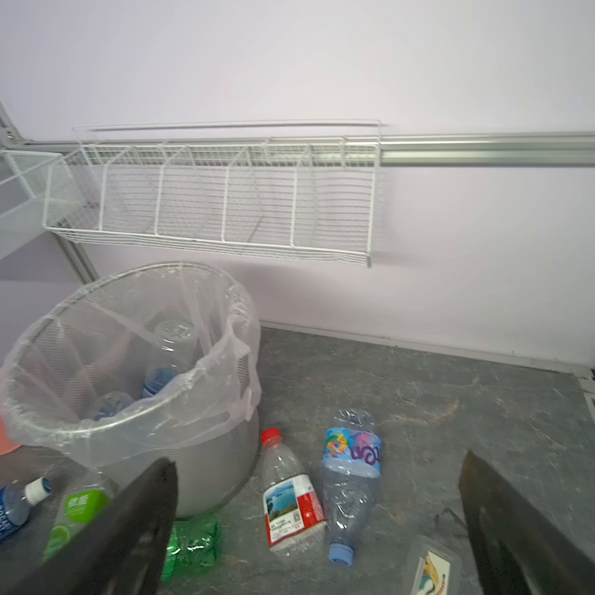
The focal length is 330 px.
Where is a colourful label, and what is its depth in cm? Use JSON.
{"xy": [350, 445], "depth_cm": 51.9}
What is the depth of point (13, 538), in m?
0.50
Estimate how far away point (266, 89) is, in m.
0.49
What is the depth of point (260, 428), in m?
0.60
